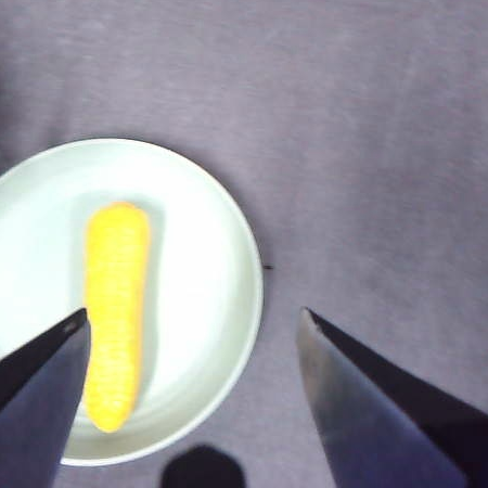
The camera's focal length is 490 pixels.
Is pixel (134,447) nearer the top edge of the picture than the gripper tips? no
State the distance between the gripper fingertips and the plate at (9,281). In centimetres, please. roughly 23.0 cm
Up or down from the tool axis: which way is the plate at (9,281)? down
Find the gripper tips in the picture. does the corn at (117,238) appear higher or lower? higher
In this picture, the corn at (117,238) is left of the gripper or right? left
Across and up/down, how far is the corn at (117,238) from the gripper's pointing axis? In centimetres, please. 4.7 cm left, 4.2 cm down
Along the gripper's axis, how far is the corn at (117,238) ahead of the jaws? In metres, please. roughly 0.159 m
